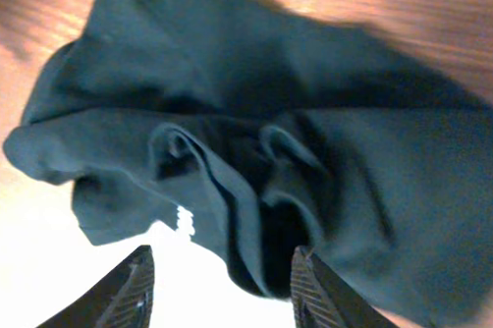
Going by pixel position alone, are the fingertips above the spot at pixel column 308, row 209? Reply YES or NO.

NO.

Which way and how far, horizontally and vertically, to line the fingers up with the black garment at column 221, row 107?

Just 0.3 cm left and 0.9 cm up.

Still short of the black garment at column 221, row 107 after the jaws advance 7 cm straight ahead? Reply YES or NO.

YES

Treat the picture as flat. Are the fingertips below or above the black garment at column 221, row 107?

In the picture, the fingertips are below the black garment at column 221, row 107.

